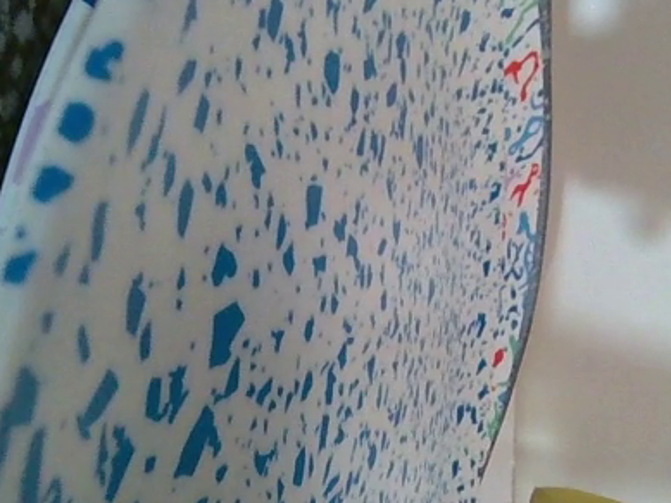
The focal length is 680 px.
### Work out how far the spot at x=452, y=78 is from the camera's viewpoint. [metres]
Approximately 0.21 m

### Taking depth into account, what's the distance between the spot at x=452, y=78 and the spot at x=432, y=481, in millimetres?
Approximately 136 mm

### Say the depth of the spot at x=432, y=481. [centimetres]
Approximately 24 cm

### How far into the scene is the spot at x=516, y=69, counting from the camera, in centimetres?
Approximately 24 cm

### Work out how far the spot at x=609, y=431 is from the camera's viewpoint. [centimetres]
Approximately 46 cm

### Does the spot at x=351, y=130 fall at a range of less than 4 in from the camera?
No

